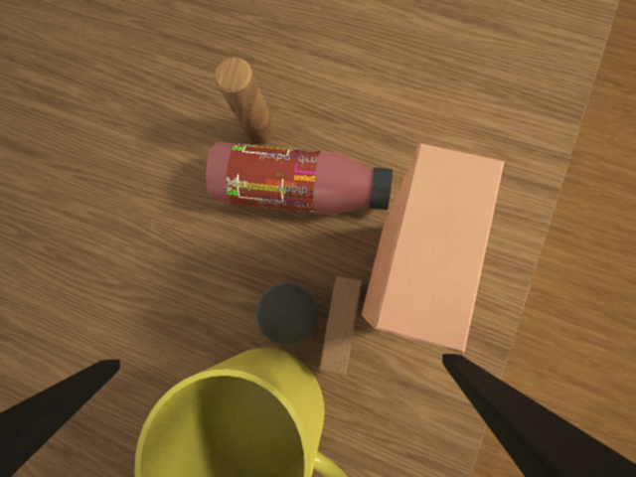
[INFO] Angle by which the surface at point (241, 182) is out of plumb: 60°
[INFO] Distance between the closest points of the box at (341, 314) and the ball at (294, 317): 0.3 inches
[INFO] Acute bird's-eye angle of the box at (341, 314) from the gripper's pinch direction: 78°
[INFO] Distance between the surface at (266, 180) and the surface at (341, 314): 4.1 inches
